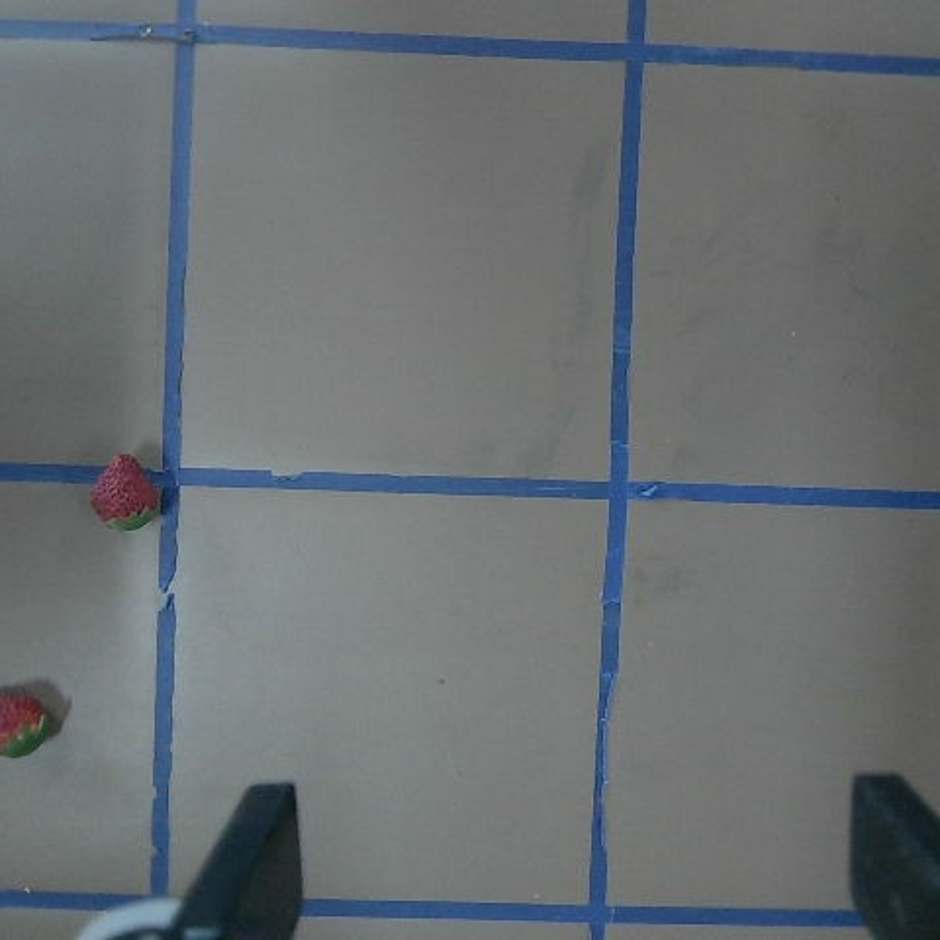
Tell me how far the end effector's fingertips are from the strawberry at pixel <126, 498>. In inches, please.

14.8 inches

